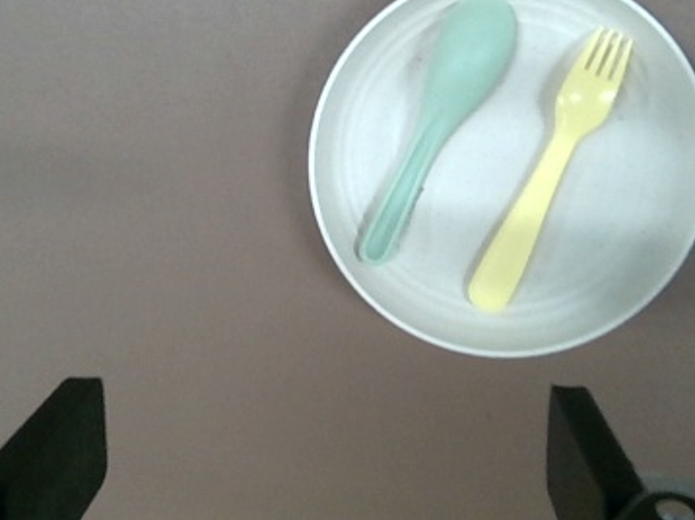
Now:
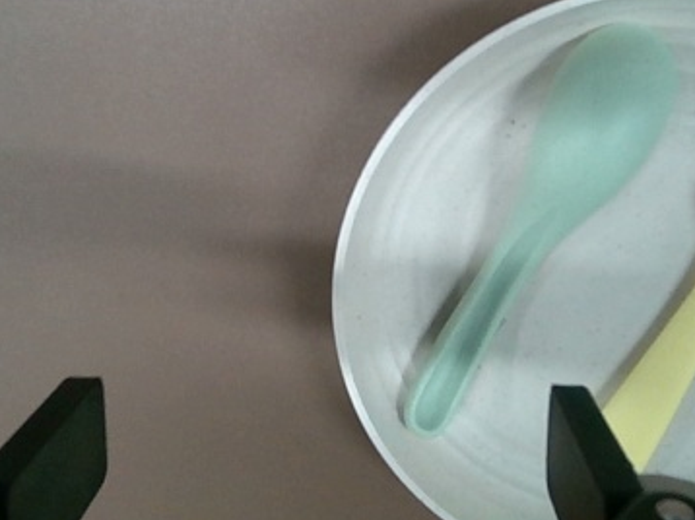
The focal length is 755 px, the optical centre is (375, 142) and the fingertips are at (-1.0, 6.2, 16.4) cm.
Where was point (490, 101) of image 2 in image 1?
[404, 46]
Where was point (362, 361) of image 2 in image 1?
[330, 216]
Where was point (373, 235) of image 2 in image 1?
[334, 134]
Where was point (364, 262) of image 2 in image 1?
[328, 151]
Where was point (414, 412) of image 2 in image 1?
[365, 250]
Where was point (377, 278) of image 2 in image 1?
[338, 163]
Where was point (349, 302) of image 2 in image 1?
[321, 179]
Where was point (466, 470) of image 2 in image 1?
[401, 290]
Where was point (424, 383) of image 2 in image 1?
[370, 231]
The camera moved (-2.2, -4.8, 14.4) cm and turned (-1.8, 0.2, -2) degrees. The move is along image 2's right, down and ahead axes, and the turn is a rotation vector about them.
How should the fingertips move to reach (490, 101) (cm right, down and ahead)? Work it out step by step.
Same point in image 1: (404, 46)
Lens distortion: small
With the camera's turn undone = (404, 46) rotated by (1.8, -0.2, 2) degrees = (405, 23)
Parallax in x = 405 - 490 = -85 px
Pixels from centre = 405 - 375 = 30 px
Depth = (focal length × move right - pixels from centre × move ahead) / parallax = (755 × (-2.2) - 30 × 14.4) / (-85) = (-1661 - 432) / (-85) = -2093 / (-85) = 24.6 cm
Right of the camera = (x - centre x) × depth / focal length = (490 - 375) × 24.6 / 755 = 3.7 cm
Down from the camera = (y - centre y) × depth / focal length = (101 - 142) × 24.6 / 755 = -1.3 cm
Offset = (right, down, depth) - fingertips = (3.7, -1.3, 24.6) - (-1.0, 6.2, 16.4) = (4.7, -7.5, 8.2) cm
If I closed now, would that point be between the fingertips? no
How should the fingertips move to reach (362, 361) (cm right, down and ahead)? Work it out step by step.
Same point in image 1: (330, 216)
Lens distortion: small
With the camera's turn undone = (330, 216) rotated by (1.8, -0.2, 2) degrees = (325, 190)
Parallax in y = 190 - 361 = -171 px
Pixels from centre = 190 - 142 = 48 px
Depth = (focal length × move down - pixels from centre × move ahead) / parallax = (755 × (-4.8) - 48 × 14.4) / (-171) = (-3624 - 691.2) / (-171) = -4315.2 / (-171) = 25.2 cm
Right of the camera = (x - centre x) × depth / focal length = (362 - 375) × 25.2 / 755 = -0.4 cm
Down from the camera = (y - centre y) × depth / focal length = (361 - 142) × 25.2 / 755 = 7.3 cm
Offset = (right, down, depth) - fingertips = (-0.4, 7.3, 25.2) - (-1.0, 6.2, 16.4) = (0.6, 1.1, 8.8) cm
If I closed now, would that point be between the fingertips? no
